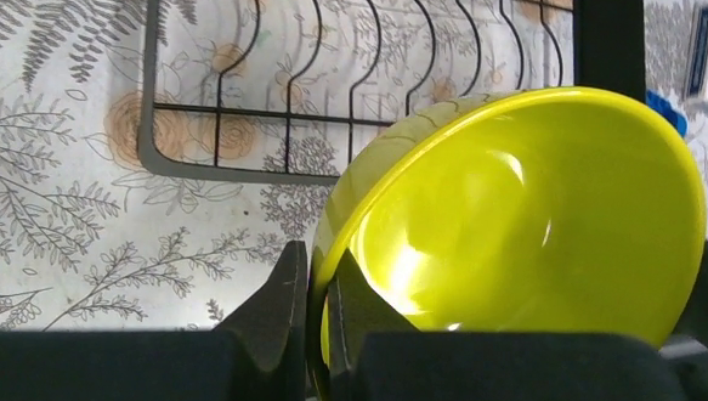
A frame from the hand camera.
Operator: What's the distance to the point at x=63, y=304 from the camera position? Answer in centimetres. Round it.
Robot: 24cm.
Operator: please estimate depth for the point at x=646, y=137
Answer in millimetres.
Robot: 132mm.
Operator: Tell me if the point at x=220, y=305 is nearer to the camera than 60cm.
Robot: Yes.
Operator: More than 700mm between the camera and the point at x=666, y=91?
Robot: No.
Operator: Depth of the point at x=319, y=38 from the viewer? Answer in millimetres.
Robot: 298mm.
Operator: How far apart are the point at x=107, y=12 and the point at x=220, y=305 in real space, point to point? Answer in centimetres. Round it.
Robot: 16cm.
